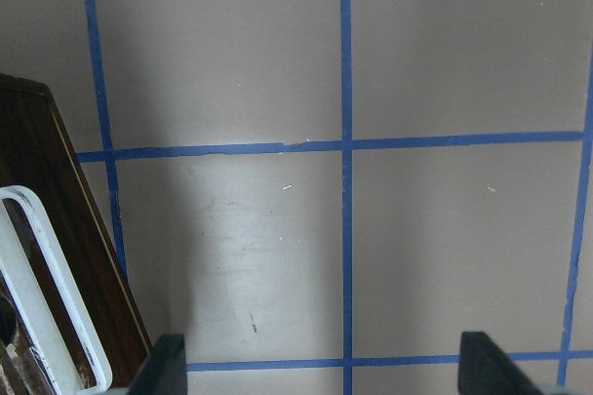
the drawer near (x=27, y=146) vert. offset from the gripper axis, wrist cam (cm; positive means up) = 6.3
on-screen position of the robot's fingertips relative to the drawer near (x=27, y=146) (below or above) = below
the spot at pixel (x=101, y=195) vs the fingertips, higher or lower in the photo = higher
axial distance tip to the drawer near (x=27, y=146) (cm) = 22.8
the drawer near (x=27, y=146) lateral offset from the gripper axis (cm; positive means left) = 23.1
